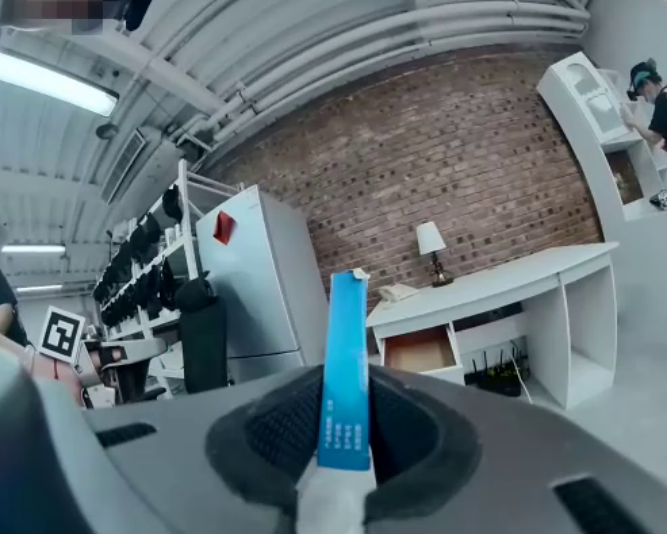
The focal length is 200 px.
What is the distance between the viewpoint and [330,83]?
1386 millimetres

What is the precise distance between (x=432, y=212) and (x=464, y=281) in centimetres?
50.3

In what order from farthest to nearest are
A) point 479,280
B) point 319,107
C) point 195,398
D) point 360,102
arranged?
point 319,107, point 360,102, point 479,280, point 195,398

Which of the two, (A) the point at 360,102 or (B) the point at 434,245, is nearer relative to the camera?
(B) the point at 434,245

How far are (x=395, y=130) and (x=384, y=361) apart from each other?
149.0 cm

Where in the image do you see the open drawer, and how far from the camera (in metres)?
(421, 350), 0.832 metres

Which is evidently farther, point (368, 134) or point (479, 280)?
point (368, 134)

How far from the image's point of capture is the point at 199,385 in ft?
2.720

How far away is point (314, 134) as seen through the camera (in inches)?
58.92

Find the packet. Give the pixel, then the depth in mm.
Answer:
[344, 372], 96 mm

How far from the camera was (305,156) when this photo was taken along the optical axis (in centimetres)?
152.9

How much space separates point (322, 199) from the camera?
148.6 cm

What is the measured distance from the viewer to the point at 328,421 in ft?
0.275

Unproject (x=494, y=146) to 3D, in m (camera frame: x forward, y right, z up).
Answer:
(1.041, 1.089, 0.830)

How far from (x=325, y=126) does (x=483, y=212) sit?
4.436 feet

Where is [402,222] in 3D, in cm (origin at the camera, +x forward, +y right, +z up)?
(129.3, 45.6, 29.8)

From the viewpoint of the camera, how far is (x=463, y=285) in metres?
0.909

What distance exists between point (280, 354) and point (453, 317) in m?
0.788

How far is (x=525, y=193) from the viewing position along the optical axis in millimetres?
987
